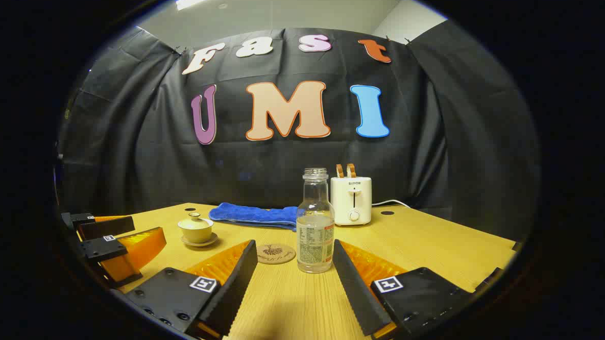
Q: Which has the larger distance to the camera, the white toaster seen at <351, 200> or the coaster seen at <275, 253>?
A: The white toaster.
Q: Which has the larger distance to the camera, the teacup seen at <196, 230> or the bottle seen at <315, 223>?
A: The teacup.
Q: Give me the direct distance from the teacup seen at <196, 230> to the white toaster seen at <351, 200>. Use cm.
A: 47.1 centimeters.
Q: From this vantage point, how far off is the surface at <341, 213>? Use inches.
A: 20.6 inches.
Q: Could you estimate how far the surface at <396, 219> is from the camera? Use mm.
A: 524 millimeters.
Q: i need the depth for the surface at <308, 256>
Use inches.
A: 9.6 inches.
